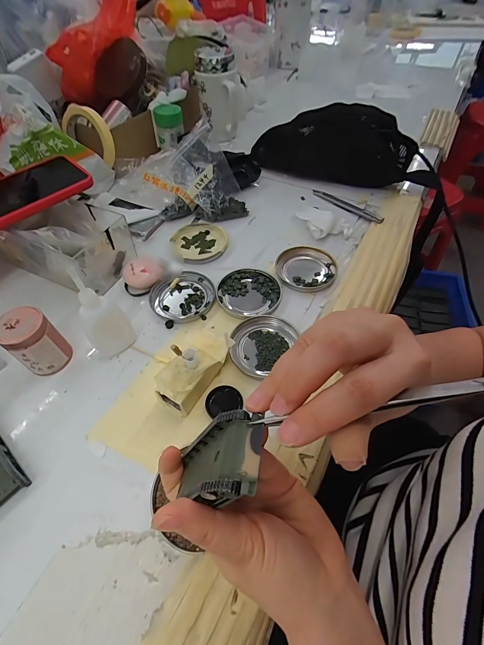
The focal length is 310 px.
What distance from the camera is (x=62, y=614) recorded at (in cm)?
22.1

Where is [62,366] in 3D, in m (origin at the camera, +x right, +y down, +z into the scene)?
(-0.192, 0.047, 0.334)

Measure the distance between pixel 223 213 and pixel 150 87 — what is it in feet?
1.003

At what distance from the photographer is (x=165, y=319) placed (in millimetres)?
371

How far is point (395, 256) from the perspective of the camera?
43.0 cm

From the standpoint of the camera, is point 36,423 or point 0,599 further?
point 36,423

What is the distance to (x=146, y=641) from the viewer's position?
0.210m

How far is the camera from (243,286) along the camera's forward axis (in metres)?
0.401

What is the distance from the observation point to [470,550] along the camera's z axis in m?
0.185

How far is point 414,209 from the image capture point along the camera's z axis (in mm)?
496

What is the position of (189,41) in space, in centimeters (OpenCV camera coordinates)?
(-9.7, -51.9, 57.9)

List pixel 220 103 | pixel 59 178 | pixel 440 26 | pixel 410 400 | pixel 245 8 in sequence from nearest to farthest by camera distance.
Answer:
1. pixel 410 400
2. pixel 59 178
3. pixel 220 103
4. pixel 245 8
5. pixel 440 26

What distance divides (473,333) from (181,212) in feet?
1.367

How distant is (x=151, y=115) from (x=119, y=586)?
2.148 ft

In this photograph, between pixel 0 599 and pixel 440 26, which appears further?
pixel 440 26

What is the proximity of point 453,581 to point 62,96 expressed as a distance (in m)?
0.845

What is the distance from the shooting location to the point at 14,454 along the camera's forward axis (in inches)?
11.18

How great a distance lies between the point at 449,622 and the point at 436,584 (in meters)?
0.019

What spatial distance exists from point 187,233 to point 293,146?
26.7 cm

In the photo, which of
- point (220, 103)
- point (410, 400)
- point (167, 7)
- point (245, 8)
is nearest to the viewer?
point (410, 400)

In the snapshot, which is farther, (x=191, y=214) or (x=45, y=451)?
(x=191, y=214)

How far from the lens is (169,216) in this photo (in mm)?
484

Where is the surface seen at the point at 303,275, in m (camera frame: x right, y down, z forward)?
(0.080, -0.062, 0.411)
